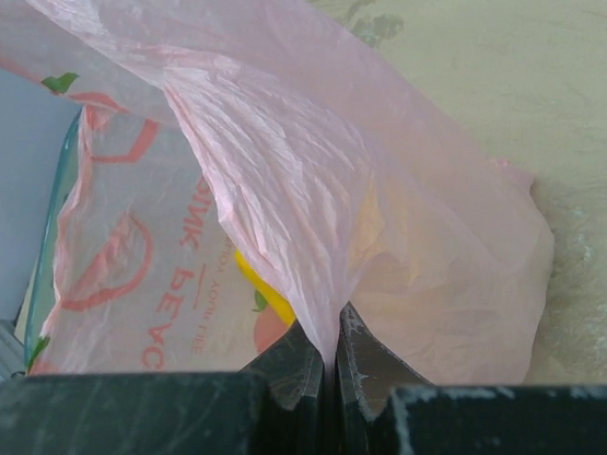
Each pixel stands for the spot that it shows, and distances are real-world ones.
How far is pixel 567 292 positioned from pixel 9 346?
85.1 centimetres

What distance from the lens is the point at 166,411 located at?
0.033 m

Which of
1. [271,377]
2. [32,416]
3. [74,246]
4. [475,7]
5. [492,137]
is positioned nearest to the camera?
[32,416]

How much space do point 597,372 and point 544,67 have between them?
0.219m

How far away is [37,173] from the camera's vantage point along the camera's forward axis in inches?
34.05

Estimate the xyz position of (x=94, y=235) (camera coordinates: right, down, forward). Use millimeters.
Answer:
(-104, 4, 246)

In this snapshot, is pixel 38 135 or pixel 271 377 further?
pixel 38 135

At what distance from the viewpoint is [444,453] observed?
0.097 feet

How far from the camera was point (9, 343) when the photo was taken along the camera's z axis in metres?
0.818

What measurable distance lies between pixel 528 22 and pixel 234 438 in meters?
0.410

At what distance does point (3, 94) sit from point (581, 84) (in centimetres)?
84.3

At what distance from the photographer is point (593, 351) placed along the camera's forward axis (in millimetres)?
288

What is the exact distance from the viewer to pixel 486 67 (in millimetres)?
372

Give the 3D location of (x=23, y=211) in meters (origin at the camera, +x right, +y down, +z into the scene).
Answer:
(-0.488, -0.028, 0.861)

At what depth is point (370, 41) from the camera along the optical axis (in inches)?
17.94

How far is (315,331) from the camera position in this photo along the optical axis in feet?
0.343

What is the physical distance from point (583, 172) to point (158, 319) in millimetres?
287

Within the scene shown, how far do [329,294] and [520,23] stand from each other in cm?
34.6

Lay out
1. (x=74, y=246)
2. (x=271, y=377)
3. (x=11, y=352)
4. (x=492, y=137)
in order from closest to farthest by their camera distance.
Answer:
(x=271, y=377) < (x=74, y=246) < (x=492, y=137) < (x=11, y=352)

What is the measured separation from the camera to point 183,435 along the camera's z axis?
0.103ft

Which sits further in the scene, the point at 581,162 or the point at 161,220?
the point at 581,162

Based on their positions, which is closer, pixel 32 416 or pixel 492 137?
pixel 32 416

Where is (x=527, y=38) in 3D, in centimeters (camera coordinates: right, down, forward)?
(17.4, -14.7, 35.4)
